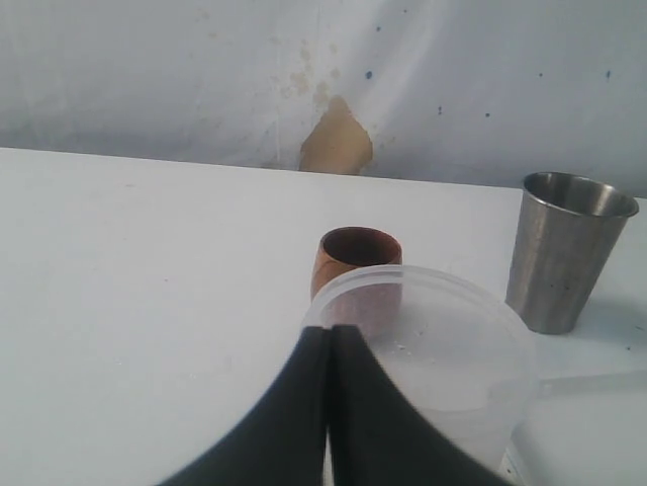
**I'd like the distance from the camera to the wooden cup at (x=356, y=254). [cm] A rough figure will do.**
44cm

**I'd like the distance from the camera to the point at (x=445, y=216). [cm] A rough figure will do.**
65cm

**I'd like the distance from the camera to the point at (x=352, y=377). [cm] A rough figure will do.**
9cm

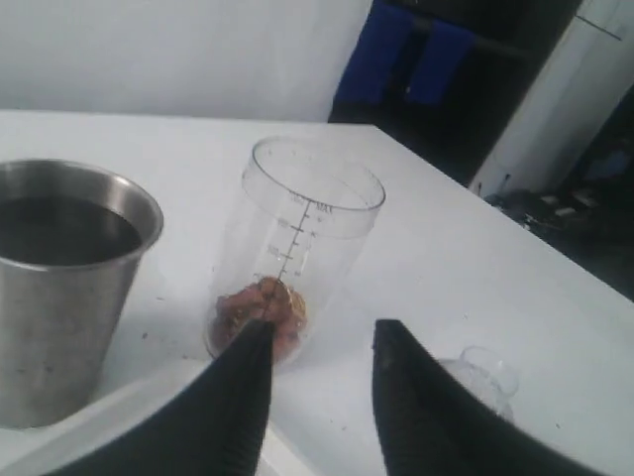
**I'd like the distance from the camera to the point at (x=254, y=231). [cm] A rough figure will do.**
29cm

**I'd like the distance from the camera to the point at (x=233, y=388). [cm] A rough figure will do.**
8cm

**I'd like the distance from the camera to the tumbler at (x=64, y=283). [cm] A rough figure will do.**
20cm

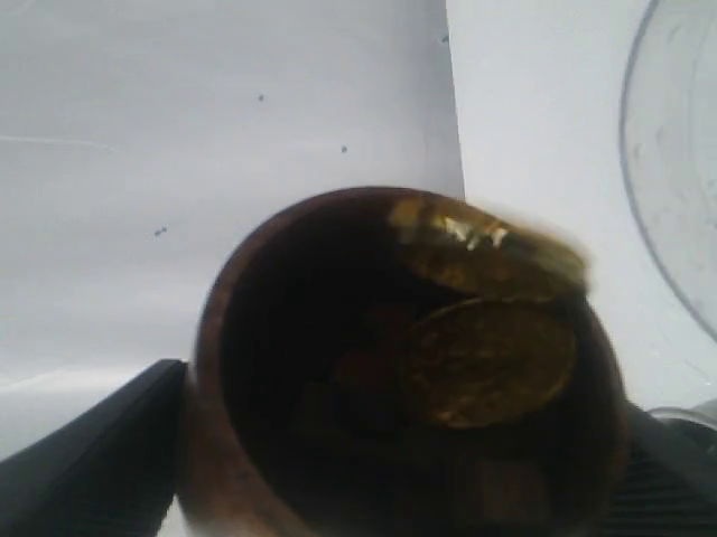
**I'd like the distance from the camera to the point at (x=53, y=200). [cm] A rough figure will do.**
45cm

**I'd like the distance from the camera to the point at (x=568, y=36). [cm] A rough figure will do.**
34cm

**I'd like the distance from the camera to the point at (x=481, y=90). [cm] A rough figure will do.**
45cm

